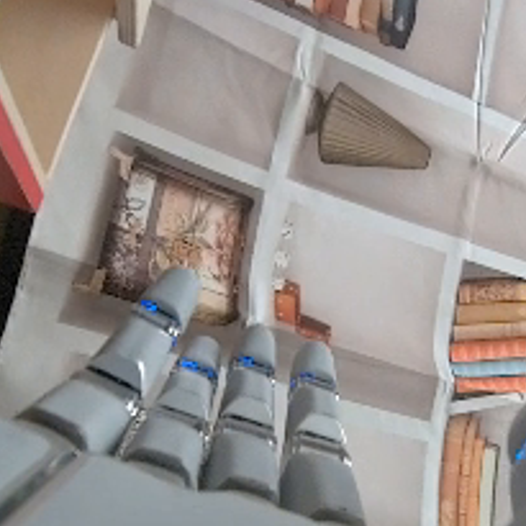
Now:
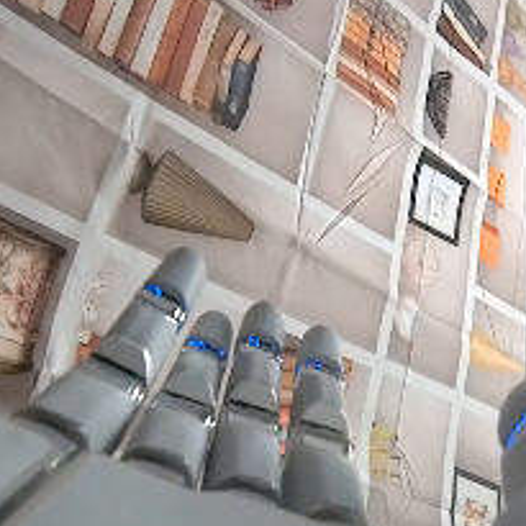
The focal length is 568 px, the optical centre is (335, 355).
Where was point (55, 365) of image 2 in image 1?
[257, 314]
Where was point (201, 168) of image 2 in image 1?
[373, 95]
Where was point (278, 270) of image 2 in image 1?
[459, 196]
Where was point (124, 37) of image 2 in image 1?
out of view
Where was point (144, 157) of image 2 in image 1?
[317, 94]
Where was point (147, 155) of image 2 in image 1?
[319, 91]
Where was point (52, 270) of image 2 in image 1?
[244, 221]
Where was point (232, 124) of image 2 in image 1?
[399, 42]
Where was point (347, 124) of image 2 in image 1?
[525, 18]
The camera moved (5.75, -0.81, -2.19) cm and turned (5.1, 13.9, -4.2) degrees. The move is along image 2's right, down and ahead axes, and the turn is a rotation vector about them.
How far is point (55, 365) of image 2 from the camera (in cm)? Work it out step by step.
In image 1: (257, 314)
Lens distortion: small
Without the rotation = (257, 314) rotated by (-5.1, -13.9, 4.2) degrees = (111, 353)
Parallax in x = 111 - 55 = 56 px
Pixels from centre = 111 - 335 = -224 px
Depth = (focal length * move right - pixels from centre * move ahead) / parallax = (568 * 5.75 - (-224) * (-2.19)) / 56 = (3266 - 490.56) / 56 = 2775.44 / 56 = 49.6 cm
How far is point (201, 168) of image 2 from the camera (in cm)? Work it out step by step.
In image 1: (373, 95)
Lens distortion: small, but non-square pixels can throw off triangulation
Depth by eye ≈ 62.0 cm
